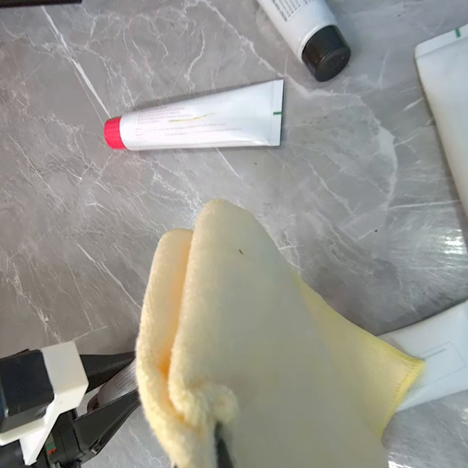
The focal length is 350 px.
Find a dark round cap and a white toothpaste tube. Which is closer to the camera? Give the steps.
Dark round cap: pixel (326, 55), depth ≈ 23.2 cm
White toothpaste tube: pixel (236, 118), depth ≈ 28.5 cm
Comparison: 23.2 < 28.5
Answer: dark round cap
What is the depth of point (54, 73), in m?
0.41
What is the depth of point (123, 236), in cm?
34.9
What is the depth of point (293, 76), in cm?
27.3
